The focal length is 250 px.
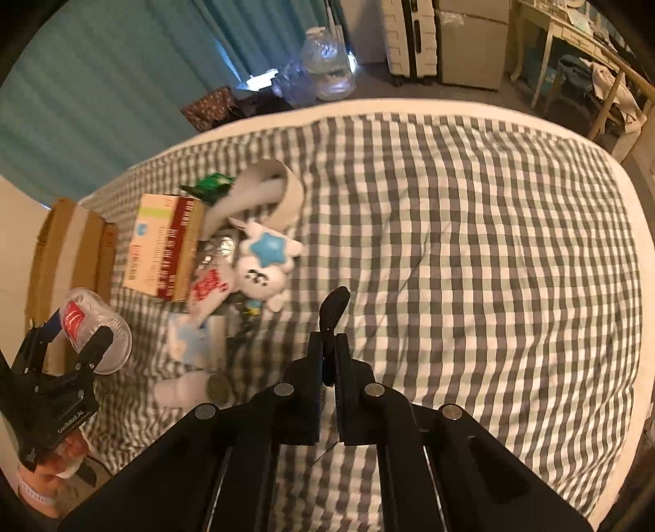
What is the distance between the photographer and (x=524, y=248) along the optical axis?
0.174 m

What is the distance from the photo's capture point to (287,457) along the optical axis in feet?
0.598

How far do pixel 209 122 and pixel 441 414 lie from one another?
1684 millimetres

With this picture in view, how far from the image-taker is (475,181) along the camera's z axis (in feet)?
0.622

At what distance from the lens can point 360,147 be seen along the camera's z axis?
0.225 m

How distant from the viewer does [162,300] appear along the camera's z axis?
0.880ft

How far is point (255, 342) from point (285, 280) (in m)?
0.064

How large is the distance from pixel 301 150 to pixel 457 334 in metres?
0.234

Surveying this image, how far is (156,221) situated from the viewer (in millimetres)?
202

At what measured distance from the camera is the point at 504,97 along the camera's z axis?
925mm

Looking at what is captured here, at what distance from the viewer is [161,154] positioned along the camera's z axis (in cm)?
33.9

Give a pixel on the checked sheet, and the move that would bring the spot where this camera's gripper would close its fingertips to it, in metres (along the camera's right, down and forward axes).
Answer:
(491, 246), offset (0.139, -0.060, 0.054)

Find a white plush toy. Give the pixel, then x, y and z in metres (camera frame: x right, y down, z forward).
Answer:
[266,262], at (-0.049, -0.009, 0.195)

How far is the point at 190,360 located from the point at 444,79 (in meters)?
1.621

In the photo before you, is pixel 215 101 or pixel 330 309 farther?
pixel 215 101

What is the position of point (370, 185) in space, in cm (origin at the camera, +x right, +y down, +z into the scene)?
(3.8, -8.0, 21.6)

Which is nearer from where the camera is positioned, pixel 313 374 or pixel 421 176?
pixel 313 374

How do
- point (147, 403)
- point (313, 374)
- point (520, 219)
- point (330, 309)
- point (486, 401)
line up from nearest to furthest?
1. point (313, 374)
2. point (330, 309)
3. point (486, 401)
4. point (520, 219)
5. point (147, 403)

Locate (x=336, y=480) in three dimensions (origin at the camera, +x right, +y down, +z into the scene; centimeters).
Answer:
(0.7, 17.9, 16.4)
